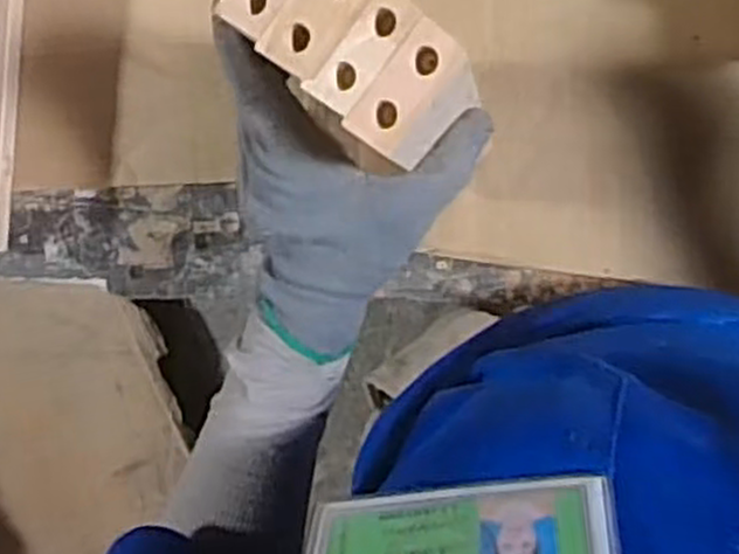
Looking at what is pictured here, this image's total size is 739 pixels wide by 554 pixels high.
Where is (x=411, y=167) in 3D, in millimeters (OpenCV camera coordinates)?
(16, -45, 380)

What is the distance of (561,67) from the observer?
1.914 feet

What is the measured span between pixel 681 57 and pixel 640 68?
2.5cm

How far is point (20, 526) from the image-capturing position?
1.344m

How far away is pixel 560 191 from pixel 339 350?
0.231 metres

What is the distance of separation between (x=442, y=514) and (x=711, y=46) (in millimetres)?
386

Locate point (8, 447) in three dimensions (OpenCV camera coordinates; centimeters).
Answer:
(-52.5, 24.6, 134.7)

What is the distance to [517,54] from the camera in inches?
23.23

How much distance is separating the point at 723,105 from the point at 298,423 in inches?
13.17

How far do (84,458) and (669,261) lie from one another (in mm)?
985

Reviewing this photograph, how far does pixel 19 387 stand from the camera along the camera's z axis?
134.3cm

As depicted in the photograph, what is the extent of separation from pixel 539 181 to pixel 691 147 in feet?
0.307

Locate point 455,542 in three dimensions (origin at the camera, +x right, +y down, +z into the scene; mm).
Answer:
(27, 83, 298)

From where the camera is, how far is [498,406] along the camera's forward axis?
1.227 ft

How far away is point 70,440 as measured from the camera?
4.364ft

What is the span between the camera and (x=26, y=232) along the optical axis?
640 millimetres

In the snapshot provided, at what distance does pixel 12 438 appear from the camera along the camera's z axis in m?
1.345

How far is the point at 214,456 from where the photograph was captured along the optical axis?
431 mm
